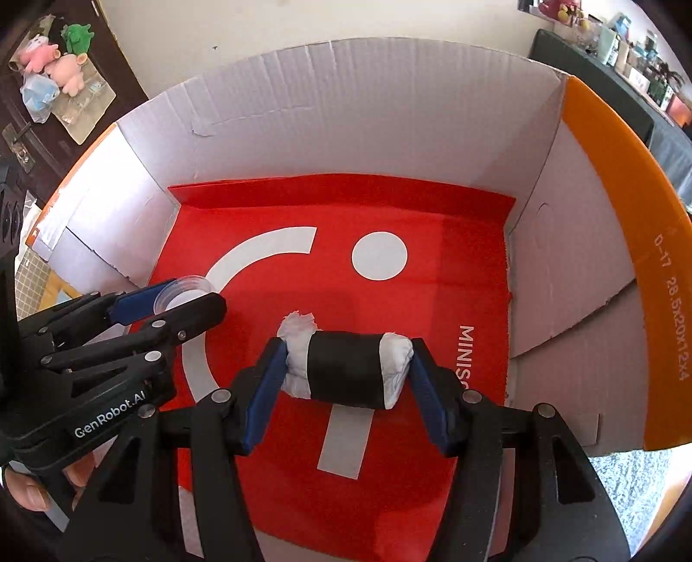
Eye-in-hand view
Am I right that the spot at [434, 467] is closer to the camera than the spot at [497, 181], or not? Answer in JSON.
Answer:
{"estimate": true}
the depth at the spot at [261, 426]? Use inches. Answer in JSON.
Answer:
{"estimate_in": 3}
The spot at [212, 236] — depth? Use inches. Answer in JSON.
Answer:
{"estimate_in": 7}
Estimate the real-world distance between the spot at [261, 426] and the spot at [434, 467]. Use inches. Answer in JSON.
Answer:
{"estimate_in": 3}
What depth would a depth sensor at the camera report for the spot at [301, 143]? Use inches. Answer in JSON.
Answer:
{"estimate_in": 5}
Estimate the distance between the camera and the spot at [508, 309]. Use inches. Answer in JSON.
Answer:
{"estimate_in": 5}
